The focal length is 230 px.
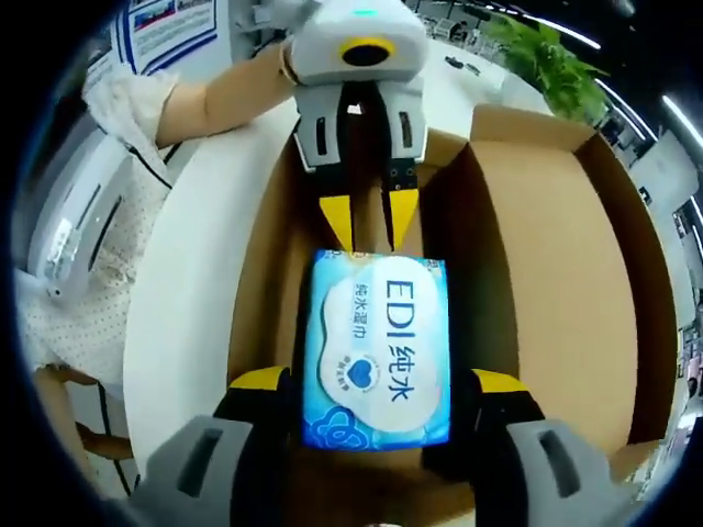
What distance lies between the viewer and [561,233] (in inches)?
5.10

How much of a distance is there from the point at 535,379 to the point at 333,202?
0.173m

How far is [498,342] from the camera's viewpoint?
12.7cm

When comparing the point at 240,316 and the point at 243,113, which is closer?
the point at 240,316

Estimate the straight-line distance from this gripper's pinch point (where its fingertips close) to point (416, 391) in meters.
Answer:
0.025

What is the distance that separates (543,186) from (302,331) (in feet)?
0.783

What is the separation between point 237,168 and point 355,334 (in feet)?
0.788

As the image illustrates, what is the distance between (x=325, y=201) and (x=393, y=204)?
4.7cm

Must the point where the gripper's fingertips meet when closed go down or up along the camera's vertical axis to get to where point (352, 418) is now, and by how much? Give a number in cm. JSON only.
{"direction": "down", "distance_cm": 3.1}

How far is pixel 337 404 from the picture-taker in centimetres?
11.4

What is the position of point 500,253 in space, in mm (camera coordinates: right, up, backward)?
(87, 10, -138)

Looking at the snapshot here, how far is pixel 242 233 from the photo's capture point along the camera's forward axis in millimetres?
199

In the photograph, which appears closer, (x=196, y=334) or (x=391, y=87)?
(x=391, y=87)

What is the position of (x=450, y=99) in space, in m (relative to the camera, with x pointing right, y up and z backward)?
(0.186, 0.392, -0.406)

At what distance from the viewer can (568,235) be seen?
128 millimetres

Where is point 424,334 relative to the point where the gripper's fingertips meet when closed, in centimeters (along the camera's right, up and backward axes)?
(2.2, 1.4, -1.0)

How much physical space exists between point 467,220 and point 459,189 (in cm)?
3.6

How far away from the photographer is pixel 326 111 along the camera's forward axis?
0.411 feet

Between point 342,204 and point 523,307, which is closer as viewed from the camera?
point 523,307

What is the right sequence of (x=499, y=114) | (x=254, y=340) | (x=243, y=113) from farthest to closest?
(x=243, y=113)
(x=499, y=114)
(x=254, y=340)

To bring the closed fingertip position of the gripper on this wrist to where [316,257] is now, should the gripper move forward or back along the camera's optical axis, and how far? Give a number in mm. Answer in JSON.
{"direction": "forward", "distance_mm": 29}

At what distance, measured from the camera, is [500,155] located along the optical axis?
6.60 inches

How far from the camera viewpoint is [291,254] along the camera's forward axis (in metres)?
0.195

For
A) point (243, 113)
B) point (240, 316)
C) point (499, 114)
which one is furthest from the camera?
point (243, 113)

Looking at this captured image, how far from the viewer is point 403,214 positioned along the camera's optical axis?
161 mm

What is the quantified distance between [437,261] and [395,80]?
0.447 ft

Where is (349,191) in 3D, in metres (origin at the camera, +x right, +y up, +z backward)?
(-0.014, 0.052, -0.150)
